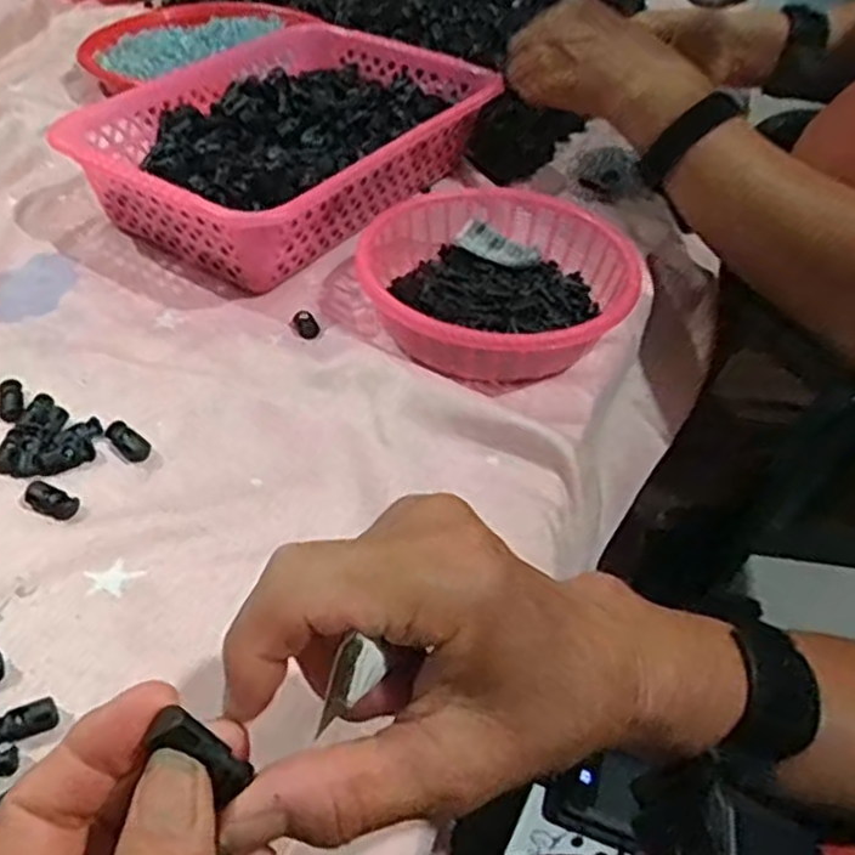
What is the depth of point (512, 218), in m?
0.515
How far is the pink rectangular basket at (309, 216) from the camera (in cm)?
65.9
